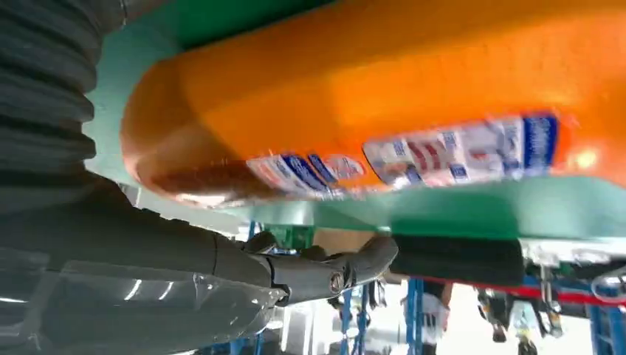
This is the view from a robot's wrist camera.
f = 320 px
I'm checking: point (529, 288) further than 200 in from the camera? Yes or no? No.
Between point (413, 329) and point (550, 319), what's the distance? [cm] 174
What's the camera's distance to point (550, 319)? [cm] 313
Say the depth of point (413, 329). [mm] 2439
